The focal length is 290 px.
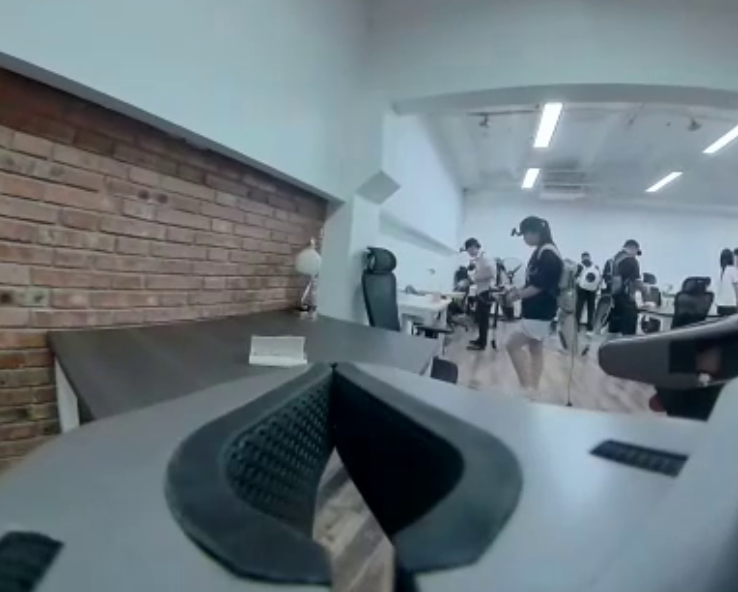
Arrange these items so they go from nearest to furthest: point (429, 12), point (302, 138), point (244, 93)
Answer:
point (244, 93) → point (302, 138) → point (429, 12)

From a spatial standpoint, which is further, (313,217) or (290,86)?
(313,217)

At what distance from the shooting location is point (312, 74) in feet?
3.823

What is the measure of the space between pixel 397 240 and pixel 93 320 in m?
2.771

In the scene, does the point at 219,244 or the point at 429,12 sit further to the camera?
the point at 429,12

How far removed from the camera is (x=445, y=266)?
510.3 centimetres

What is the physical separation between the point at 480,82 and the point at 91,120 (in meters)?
1.887

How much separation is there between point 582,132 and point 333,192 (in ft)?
13.602

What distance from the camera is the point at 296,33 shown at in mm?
991

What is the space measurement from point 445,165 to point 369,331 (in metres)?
3.793

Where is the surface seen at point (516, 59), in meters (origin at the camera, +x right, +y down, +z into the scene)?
(0.934, -1.327, 1.290)

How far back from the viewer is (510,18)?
1242 mm

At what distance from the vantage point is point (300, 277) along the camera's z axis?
5.322 ft

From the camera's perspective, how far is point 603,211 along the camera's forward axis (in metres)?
4.675

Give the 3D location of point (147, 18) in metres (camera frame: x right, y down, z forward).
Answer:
(-0.621, -0.756, 0.439)

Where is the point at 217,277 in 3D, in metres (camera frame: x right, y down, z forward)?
(-0.613, -0.056, 1.096)

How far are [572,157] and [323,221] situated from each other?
484.5 centimetres

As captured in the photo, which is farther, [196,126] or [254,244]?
[254,244]

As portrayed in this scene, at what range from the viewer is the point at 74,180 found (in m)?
0.524

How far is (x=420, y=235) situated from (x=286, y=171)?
254.8cm

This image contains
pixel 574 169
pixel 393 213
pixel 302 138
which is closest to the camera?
pixel 302 138

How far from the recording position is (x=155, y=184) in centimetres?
76.0

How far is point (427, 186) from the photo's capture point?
3.436 metres
